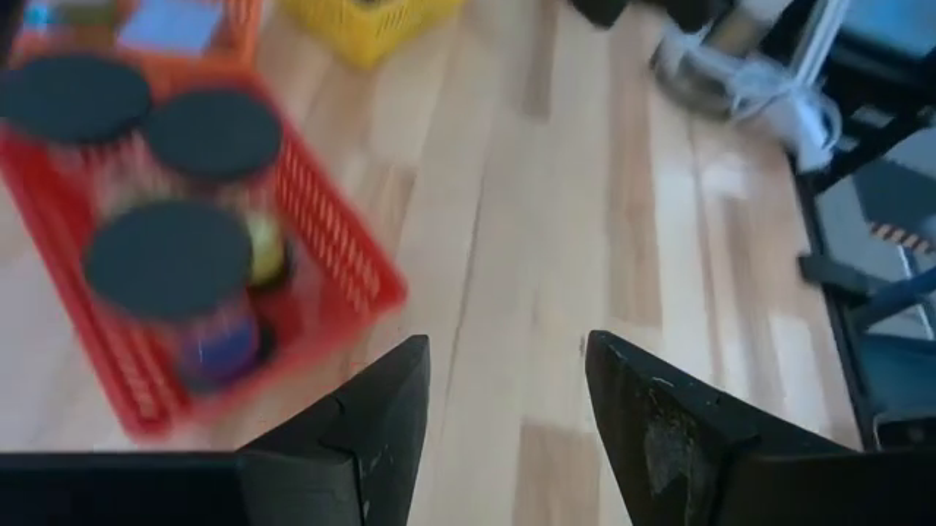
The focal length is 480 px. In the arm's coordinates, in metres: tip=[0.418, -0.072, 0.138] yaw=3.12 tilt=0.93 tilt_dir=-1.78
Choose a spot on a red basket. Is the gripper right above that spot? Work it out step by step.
Red basket: pixel (326, 307)
Where the gripper would land: (419, 460)
Error right in the image ≈ -0.056 m
Error up in the image ≈ 0.074 m
Image right, in the arm's axes = (cos(yaw), sin(yaw)) = (cos(3.12), sin(3.12)) = (-1.000, 0.022)
Image up, in the arm's axes = (-sin(yaw), cos(yaw)) = (-0.022, -1.000)
Move = error right × image right + error up × image up = -0.056 × (-1.000, 0.022) + 0.074 × (-0.022, -1.000) = (0.054, -0.075) m
Goal = tip + move = (0.418, -0.072) + (0.054, -0.075) = (0.472, -0.147) m
Distance to move = √(0.054² + (-0.075)²) = 0.092 m
Lined up (within 0.02 m)? 0.092 ≥ 0.02, so no
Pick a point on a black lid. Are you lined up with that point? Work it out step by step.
Black lid: pixel (167, 256)
Where the gripper would land: (419, 460)
Error right in the image ≈ -0.096 m
Error up in the image ≈ 0.038 m
Image right, in the arm's axes = (cos(yaw), sin(yaw)) = (cos(3.12), sin(3.12)) = (-1.000, 0.022)
Image up, in the arm's axes = (-sin(yaw), cos(yaw)) = (-0.022, -1.000)
Move = error right × image right + error up × image up = -0.096 × (-1.000, 0.022) + 0.038 × (-0.022, -1.000) = (0.095, -0.040) m
Goal = tip + move = (0.418, -0.072) + (0.095, -0.040) = (0.513, -0.112) m
Distance to move = √(0.095² + (-0.040)²) = 0.103 m
Lined up (within 0.02 m)? 0.103 ≥ 0.02, so no
